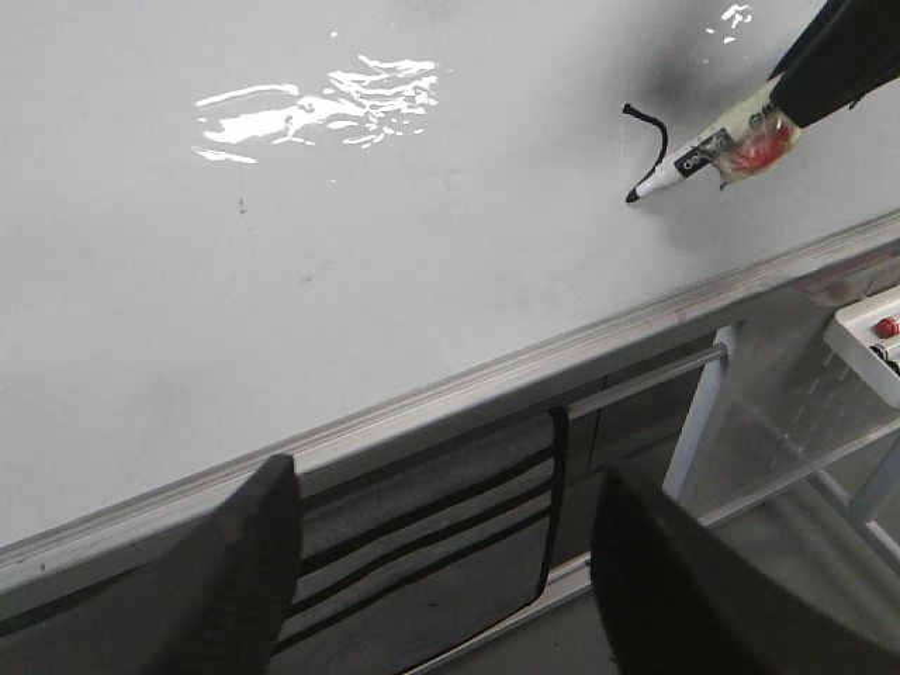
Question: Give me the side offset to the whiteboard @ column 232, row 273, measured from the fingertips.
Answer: Something like 8.9 cm to the left.

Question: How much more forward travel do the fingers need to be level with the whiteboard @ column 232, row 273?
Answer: 18.2 cm from the fingertips.

